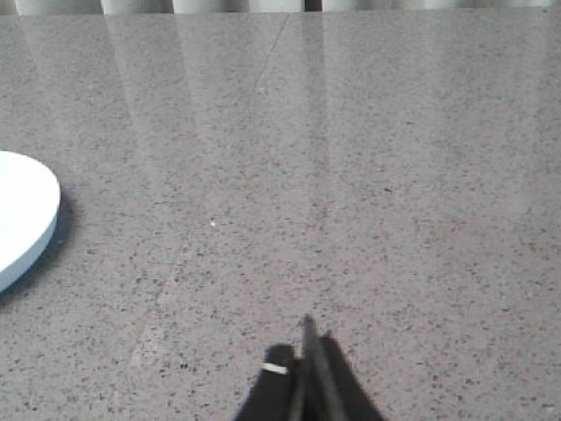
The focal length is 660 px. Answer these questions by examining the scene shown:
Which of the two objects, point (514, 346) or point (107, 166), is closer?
point (514, 346)

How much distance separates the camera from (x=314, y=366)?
10.2cm

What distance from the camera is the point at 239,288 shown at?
371 mm

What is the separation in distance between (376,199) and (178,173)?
0.145 m

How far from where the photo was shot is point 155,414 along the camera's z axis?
30.5 cm

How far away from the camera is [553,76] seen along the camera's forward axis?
55.9 cm

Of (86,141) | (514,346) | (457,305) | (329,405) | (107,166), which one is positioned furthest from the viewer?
(86,141)

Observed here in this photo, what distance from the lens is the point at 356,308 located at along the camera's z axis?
351 mm

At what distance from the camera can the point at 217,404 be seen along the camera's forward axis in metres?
0.307

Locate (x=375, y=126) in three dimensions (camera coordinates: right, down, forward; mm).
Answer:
(74, -66, 515)

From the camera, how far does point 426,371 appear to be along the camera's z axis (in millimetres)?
313

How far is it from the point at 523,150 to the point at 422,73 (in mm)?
151

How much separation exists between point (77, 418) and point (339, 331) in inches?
5.15

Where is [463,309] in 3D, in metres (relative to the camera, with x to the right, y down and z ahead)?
(0.095, 0.052, 0.344)

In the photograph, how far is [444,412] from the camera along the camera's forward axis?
29.4 cm

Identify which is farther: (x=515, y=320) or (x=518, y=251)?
(x=518, y=251)

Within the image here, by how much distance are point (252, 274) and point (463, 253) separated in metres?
0.122

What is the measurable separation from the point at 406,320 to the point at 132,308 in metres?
0.148

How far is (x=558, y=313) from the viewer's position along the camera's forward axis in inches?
13.22

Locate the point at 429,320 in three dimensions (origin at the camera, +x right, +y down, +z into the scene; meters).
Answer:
(0.077, 0.056, 0.340)

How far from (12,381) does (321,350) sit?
26.6cm

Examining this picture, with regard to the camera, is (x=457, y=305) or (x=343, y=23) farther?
(x=343, y=23)

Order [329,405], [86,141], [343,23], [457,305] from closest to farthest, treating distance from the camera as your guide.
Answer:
1. [329,405]
2. [457,305]
3. [86,141]
4. [343,23]
